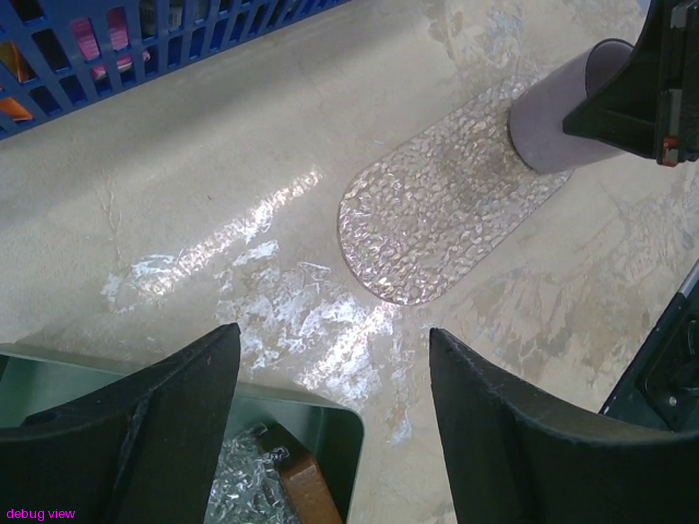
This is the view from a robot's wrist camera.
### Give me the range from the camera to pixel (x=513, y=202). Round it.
39 cm.

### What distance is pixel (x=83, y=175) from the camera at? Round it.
26 cm.

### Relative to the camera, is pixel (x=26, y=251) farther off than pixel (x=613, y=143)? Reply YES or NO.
NO.

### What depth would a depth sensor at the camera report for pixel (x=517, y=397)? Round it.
8 cm.

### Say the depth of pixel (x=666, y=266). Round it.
47 cm.

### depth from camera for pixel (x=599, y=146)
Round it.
33 cm.

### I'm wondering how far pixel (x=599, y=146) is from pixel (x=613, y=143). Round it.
4 cm.

